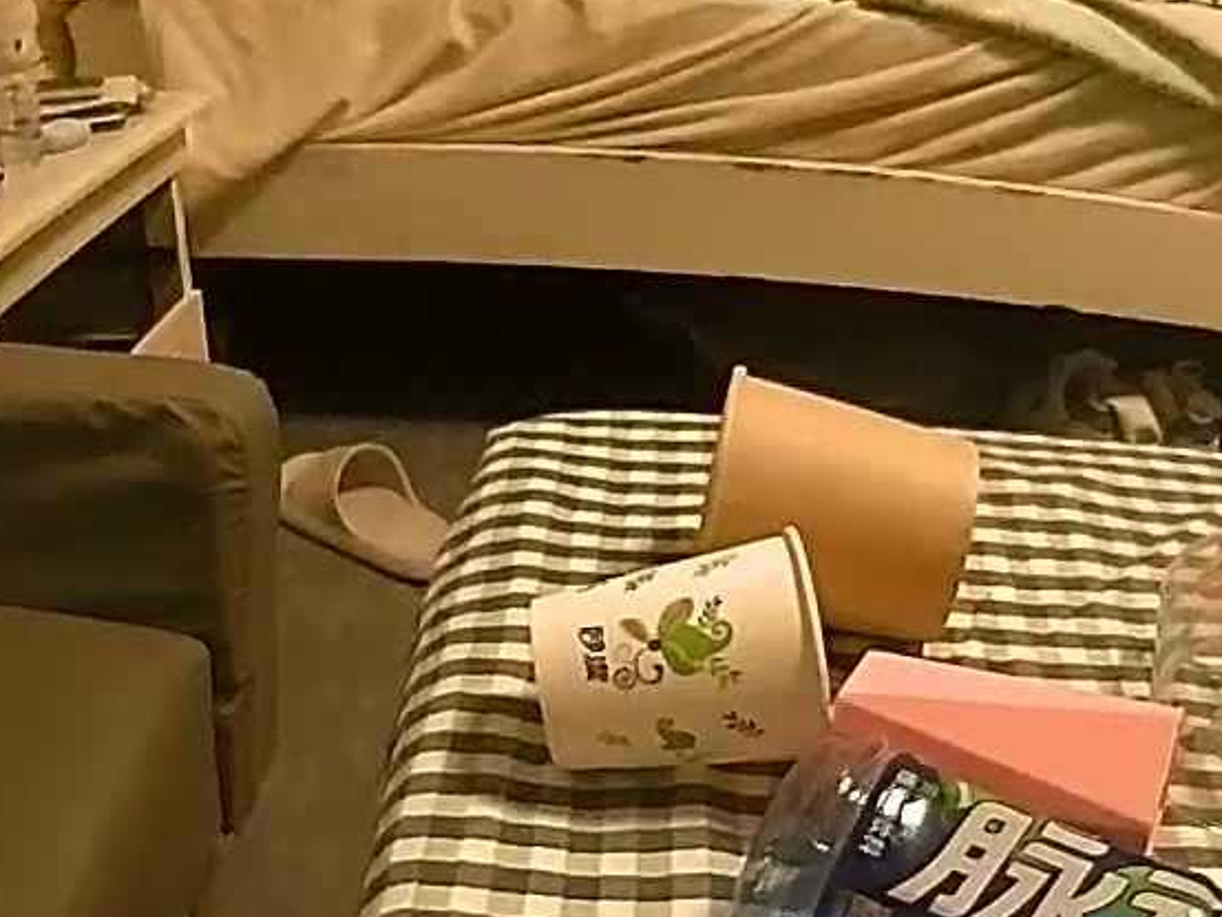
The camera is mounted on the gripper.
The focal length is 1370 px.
If you trim the photo inward from its right edge, which gets cut off first, the white printed cup seen at (690, 659) or the brown paper cup seen at (887, 500)?
The brown paper cup

Keeping the white printed cup seen at (690, 659) visible while masking the plastic bottle seen at (900, 898), from which side of the image should a card slide in: left or right?
Right

